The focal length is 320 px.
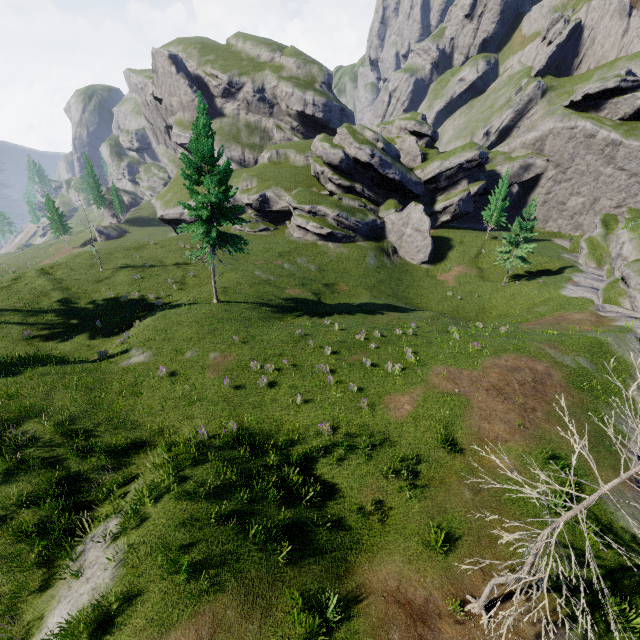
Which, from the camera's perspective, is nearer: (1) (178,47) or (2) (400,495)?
(2) (400,495)

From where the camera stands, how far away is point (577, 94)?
52.4 meters

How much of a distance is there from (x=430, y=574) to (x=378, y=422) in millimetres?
6897

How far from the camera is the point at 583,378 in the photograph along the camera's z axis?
1911cm

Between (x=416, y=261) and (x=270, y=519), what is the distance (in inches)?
1796

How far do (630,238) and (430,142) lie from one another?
37.2 m

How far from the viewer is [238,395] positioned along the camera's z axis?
17641 mm

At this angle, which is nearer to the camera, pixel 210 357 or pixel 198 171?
pixel 210 357

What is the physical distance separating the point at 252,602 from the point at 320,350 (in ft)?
49.3

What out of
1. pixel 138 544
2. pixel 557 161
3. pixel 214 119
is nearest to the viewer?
pixel 138 544

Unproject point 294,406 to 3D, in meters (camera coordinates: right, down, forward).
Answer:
(-1.36, 4.62, 17.09)

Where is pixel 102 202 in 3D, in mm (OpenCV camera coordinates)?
(-48895, -26415, 71938)

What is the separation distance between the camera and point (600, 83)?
50219 millimetres

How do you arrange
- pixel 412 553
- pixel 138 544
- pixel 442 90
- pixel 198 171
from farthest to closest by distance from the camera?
1. pixel 442 90
2. pixel 198 171
3. pixel 412 553
4. pixel 138 544

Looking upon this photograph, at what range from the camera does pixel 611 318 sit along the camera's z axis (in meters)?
28.0

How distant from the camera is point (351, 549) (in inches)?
427

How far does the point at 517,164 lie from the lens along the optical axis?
56.7 m

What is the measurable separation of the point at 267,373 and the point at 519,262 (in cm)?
3634

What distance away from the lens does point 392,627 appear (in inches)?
325

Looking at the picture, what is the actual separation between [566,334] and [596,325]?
6.38 m

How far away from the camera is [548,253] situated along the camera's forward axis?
159 ft

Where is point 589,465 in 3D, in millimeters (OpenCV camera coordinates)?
(11310, 6106, 13430)

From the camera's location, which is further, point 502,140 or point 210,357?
point 502,140
